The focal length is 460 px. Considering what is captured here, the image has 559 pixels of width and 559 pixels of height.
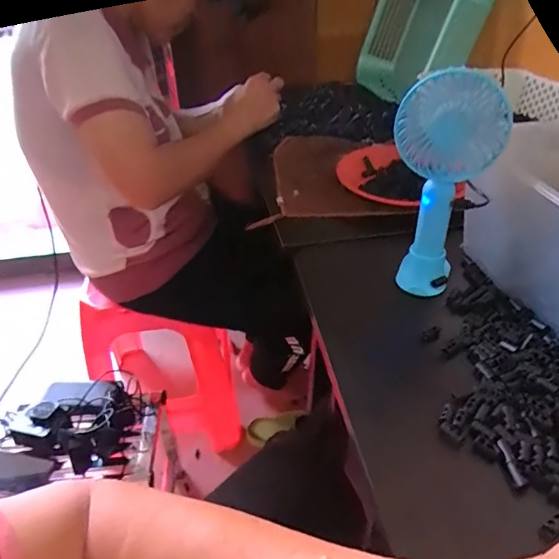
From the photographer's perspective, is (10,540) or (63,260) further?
(63,260)

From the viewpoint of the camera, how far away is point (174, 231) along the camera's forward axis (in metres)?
0.90

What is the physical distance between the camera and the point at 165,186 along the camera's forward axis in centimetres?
92.3

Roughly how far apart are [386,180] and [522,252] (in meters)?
0.29

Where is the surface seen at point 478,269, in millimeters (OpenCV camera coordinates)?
(230, -12, 537)

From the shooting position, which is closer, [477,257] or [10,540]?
[10,540]

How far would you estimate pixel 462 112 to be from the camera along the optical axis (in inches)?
17.03

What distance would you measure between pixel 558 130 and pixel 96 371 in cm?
98.2

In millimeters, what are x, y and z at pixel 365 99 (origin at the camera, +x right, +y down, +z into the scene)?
(191, -400, 1030)

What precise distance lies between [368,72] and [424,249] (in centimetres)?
97.6

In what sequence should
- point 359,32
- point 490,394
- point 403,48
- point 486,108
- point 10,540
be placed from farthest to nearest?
point 359,32
point 403,48
point 486,108
point 490,394
point 10,540

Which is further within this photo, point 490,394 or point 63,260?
point 63,260

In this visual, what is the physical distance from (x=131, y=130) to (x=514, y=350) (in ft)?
1.96

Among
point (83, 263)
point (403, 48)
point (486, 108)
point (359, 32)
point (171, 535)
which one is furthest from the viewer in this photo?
point (359, 32)

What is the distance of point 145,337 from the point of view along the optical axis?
4.799 ft

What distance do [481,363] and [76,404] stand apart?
733 mm

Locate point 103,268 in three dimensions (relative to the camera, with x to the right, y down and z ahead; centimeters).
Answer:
(-33.1, -2.1, 87.5)

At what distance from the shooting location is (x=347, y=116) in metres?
0.94

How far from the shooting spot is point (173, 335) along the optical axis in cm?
148.5

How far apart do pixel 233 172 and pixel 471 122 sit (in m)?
0.54

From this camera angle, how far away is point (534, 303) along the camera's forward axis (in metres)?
0.46

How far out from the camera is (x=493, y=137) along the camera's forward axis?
44.0 centimetres

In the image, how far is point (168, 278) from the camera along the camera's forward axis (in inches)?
36.26
